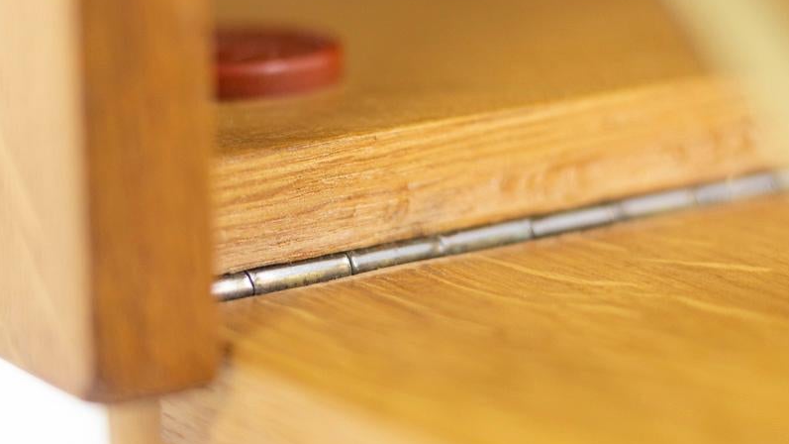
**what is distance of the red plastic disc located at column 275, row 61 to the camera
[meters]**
0.553

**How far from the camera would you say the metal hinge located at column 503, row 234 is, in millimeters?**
496

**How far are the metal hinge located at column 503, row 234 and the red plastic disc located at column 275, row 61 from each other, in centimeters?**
7.7

